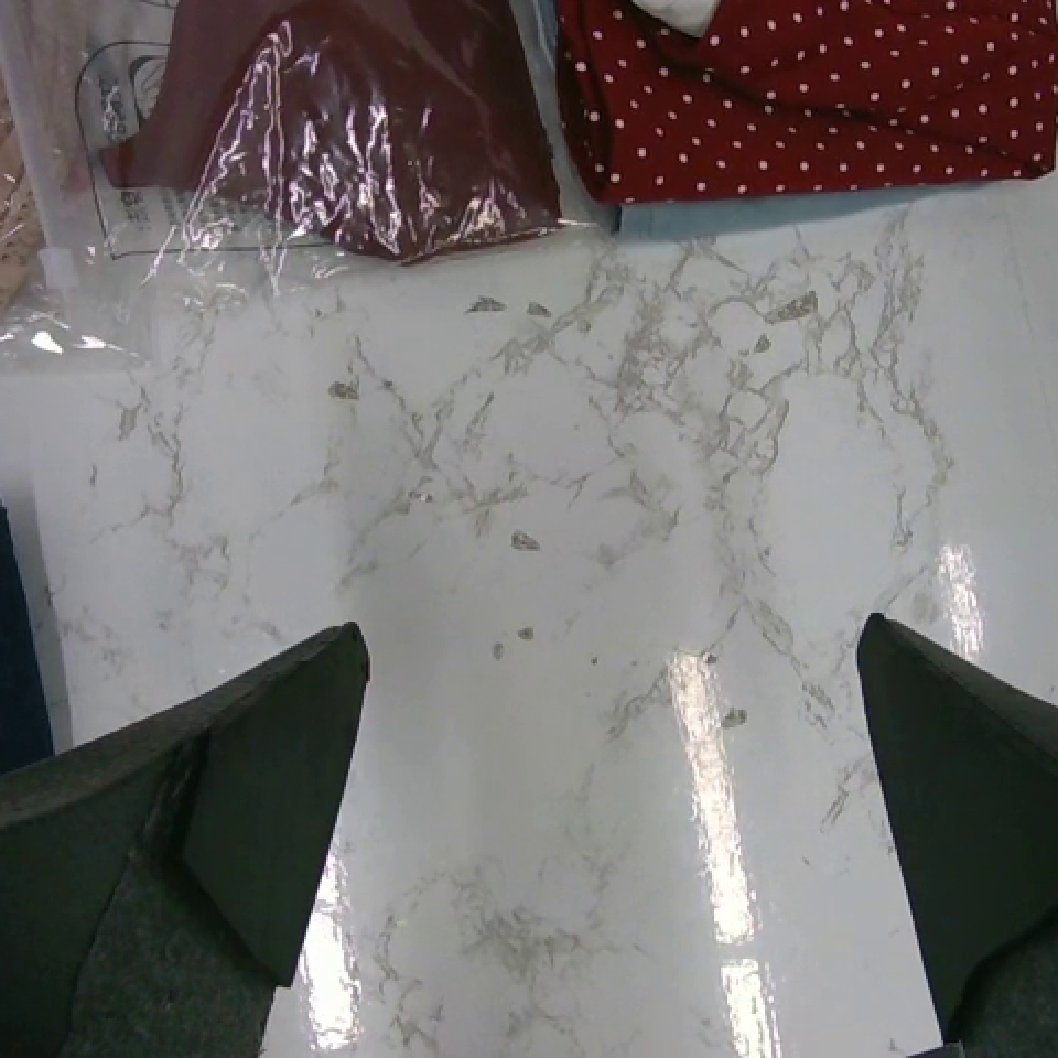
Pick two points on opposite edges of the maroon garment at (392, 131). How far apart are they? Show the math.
Physical size ≈ 13.7 cm
Edge pixels: (139, 131), (543, 131)
Size in the image = 543 - 139 = 404 px
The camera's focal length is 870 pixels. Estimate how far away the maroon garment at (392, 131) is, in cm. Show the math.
Depth = focal length · physical size / size in the image = 870 · 13.7 / 404 = 29.5 cm
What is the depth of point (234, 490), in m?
0.301
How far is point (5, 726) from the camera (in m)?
0.254
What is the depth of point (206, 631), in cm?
29.3
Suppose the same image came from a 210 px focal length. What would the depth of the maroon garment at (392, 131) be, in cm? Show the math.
Depth = focal length · physical size / size in the image = 210 · 13.7 / 404 = 7.1 cm
